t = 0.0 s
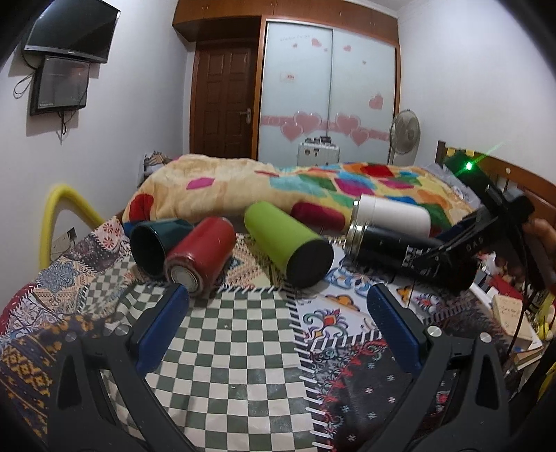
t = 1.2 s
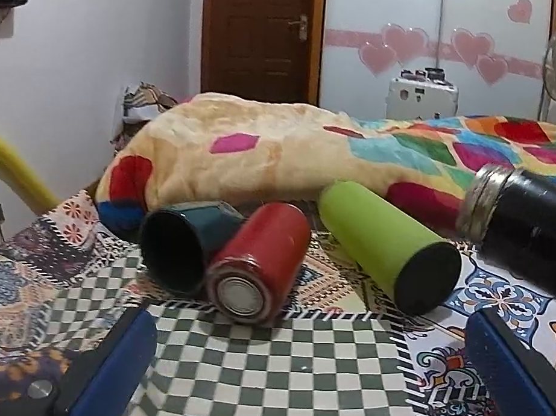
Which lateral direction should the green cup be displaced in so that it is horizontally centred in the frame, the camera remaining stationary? left
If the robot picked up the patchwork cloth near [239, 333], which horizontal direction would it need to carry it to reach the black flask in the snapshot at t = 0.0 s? right
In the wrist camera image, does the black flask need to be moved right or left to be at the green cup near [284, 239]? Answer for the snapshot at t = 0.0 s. left
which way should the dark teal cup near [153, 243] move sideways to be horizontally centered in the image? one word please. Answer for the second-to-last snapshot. right
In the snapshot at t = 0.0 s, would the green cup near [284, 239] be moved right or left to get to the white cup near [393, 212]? right
